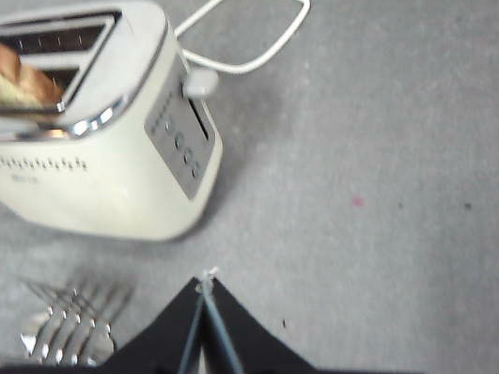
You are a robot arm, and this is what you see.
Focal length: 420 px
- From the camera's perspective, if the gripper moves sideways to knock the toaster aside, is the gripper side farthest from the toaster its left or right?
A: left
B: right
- B: right
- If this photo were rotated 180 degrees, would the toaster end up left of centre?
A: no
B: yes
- A: no
